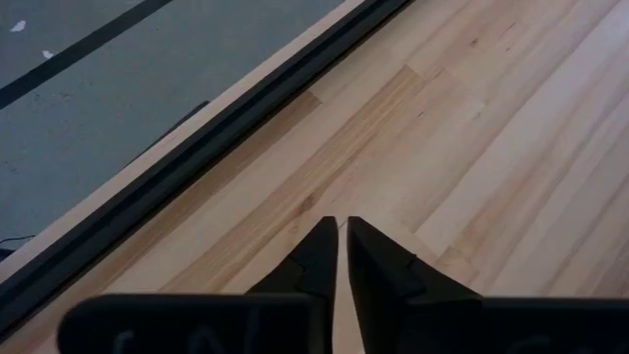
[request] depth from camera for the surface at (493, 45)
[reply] 28.1 centimetres
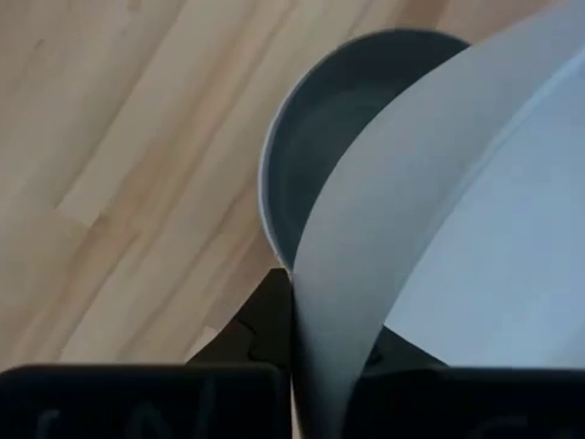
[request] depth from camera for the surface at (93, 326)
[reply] 24.2 centimetres
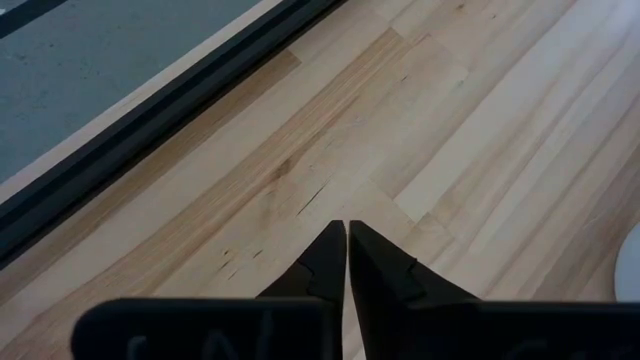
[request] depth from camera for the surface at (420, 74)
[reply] 25.0 centimetres
